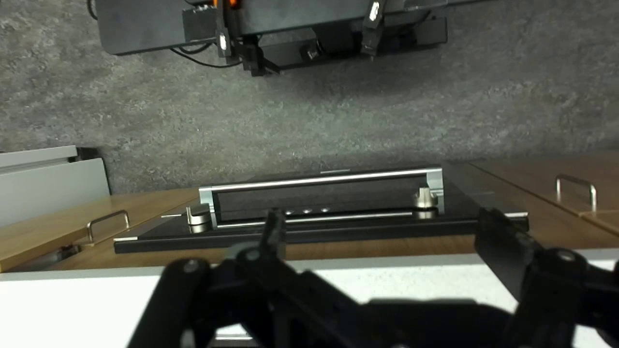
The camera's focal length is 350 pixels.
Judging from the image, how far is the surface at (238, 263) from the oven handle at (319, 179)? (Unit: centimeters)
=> 56.1 centimetres
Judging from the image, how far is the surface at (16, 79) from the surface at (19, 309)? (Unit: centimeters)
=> 144.8 centimetres
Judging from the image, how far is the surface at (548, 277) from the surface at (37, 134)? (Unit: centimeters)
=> 185.0 centimetres
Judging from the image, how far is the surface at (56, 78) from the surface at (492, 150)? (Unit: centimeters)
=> 165.8 centimetres
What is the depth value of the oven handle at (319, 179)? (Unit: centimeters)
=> 67.2 centimetres
